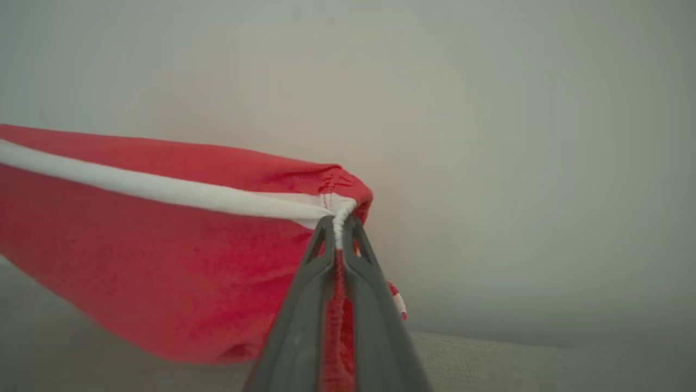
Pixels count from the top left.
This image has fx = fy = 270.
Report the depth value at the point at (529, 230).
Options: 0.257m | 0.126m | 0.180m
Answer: 0.257m
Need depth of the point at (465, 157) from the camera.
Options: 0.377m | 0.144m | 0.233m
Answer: 0.233m
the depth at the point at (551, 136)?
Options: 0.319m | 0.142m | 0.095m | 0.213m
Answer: 0.213m
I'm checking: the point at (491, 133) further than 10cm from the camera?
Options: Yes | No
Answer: Yes
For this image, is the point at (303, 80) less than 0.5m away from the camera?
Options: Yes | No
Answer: Yes
